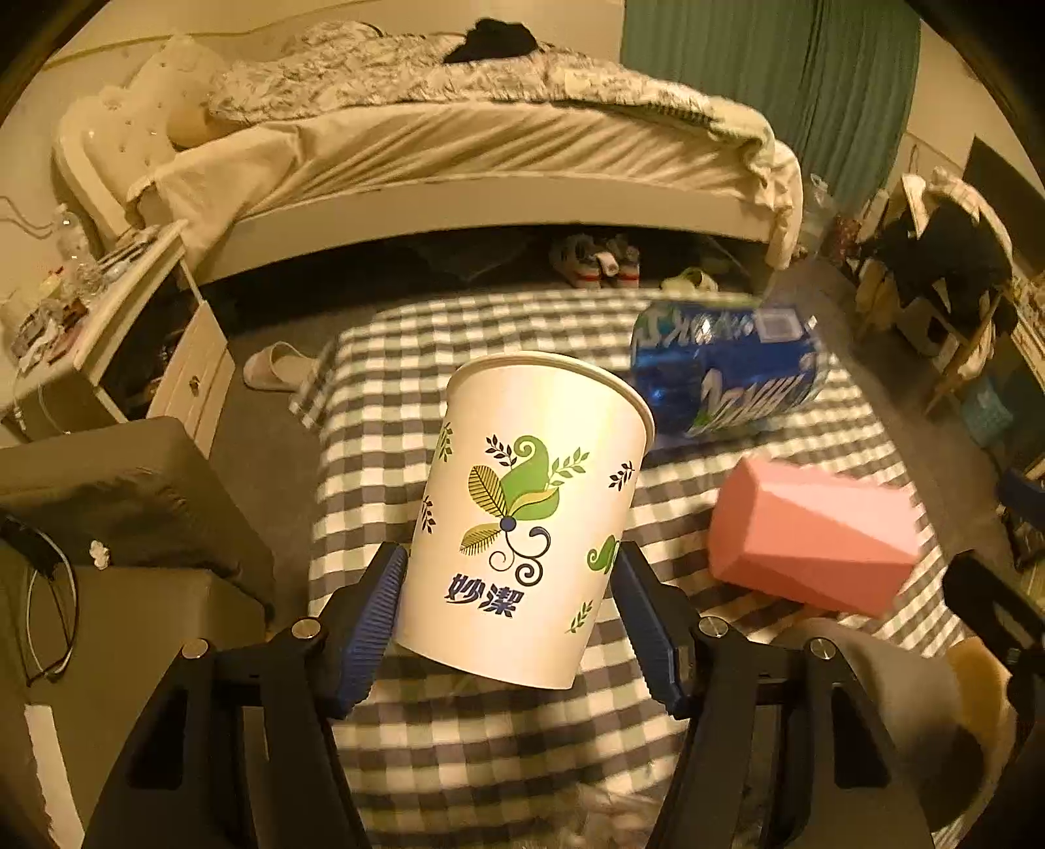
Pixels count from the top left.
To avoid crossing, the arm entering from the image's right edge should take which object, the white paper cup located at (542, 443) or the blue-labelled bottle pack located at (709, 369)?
the blue-labelled bottle pack

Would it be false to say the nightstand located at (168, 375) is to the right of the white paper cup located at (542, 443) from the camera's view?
yes

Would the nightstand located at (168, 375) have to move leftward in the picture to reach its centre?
no

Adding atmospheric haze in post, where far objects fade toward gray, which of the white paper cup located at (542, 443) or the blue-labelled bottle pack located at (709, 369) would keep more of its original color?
the white paper cup

